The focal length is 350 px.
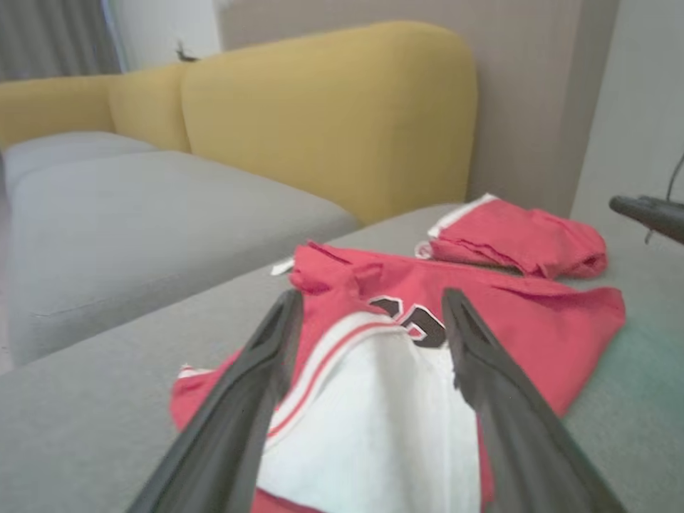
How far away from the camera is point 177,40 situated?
6.515 ft

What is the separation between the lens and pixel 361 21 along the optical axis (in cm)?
102.2

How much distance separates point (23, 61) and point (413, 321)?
358.1 centimetres

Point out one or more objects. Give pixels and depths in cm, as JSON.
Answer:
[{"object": "padded yellow backrest", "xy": [327, 107], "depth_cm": 78.0}]

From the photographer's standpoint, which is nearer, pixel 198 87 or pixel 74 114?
pixel 198 87

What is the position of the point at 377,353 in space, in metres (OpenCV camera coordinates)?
(0.019, 0.052, 0.183)

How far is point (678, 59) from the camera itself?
0.705m

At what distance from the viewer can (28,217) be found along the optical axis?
2.395 ft

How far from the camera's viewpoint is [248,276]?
1.297 ft

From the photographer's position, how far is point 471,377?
0.263ft

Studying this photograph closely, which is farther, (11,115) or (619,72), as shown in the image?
(11,115)

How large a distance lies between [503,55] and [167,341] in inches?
33.43

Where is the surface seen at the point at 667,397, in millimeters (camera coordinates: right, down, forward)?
(227, 98, 215)

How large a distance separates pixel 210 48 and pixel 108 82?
0.937 meters

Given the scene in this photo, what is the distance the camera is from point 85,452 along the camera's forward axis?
0.656 feet

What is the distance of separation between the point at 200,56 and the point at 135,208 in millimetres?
1515

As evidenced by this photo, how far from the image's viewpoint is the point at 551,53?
0.677 m

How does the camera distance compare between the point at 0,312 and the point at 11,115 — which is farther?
the point at 11,115
